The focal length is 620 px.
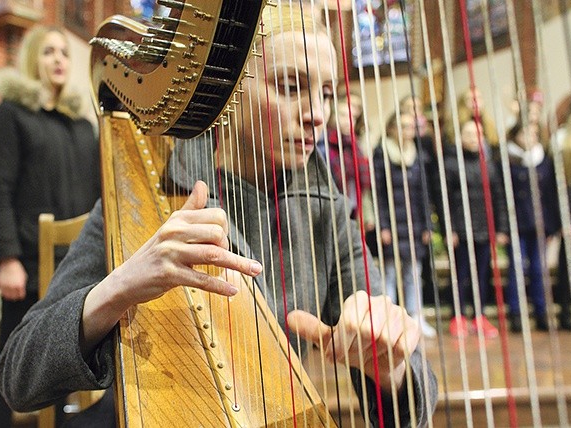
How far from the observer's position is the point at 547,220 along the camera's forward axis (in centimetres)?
321

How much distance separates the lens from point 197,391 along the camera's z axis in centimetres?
67

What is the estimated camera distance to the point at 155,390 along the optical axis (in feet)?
2.13

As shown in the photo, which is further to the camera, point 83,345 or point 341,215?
point 341,215

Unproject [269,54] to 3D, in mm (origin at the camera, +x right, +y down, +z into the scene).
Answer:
(-17, -173, 675)

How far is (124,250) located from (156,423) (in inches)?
9.6

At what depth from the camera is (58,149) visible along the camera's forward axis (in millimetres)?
1698

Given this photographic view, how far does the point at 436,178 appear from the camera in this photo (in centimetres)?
263

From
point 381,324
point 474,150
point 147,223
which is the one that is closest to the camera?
point 381,324

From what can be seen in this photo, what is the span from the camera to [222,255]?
582 mm

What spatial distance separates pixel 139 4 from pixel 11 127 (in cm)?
453

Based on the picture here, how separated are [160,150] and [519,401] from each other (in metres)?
1.30

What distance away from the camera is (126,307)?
66 centimetres

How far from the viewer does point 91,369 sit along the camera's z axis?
707mm

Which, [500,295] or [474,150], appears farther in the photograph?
[474,150]

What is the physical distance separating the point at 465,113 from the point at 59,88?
6.33 feet

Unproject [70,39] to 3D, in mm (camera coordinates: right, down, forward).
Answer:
(-1735, -1408, 5058)

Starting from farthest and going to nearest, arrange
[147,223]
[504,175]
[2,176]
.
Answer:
[2,176] > [147,223] > [504,175]

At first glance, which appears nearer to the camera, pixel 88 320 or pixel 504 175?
pixel 504 175

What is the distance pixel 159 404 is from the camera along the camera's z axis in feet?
2.08

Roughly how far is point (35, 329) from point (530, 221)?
280cm

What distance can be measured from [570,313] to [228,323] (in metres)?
2.88

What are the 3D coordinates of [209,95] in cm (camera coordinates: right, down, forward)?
(-8, -12, 65)
